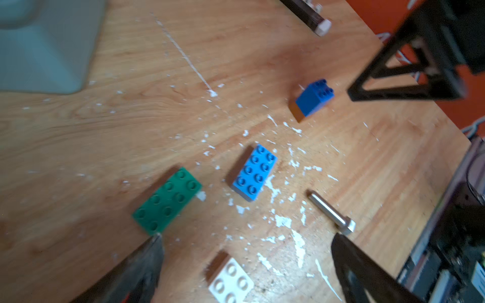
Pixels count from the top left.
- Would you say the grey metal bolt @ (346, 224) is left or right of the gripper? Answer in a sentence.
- With respect to the fingers, the grey metal bolt @ (346, 224) is located on the right.
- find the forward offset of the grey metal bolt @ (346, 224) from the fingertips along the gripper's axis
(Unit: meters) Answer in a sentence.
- Ignoring sideways offset, the grey metal bolt @ (346, 224) is ahead of the fingertips along the approach axis by 0.093 m.
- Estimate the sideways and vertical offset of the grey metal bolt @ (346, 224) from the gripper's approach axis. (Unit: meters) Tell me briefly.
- Shift 0.132 m right and 0.098 m down.
